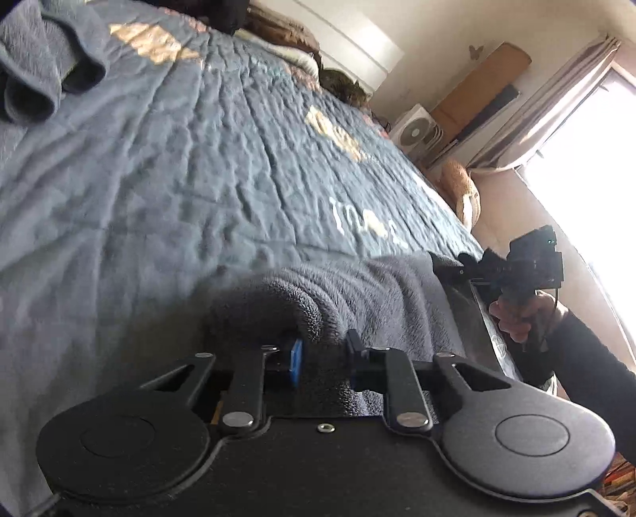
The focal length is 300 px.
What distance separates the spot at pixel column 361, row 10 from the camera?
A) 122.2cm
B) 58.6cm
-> A) 122.2cm
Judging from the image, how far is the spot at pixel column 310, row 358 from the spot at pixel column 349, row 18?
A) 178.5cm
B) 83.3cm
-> A) 178.5cm
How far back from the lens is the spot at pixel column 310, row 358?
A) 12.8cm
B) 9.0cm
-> A) 12.8cm
